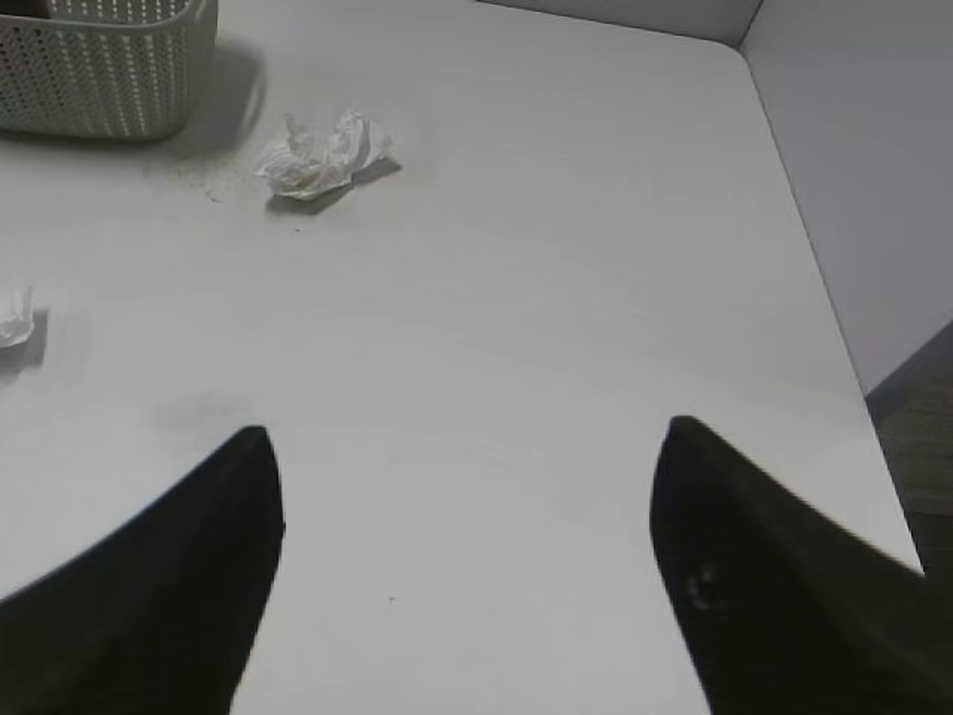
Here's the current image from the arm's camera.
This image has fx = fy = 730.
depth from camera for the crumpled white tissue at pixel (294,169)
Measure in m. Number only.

0.448

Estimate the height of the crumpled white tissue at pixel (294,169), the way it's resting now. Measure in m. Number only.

0.038

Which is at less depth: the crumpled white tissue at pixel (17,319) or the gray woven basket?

crumpled white tissue

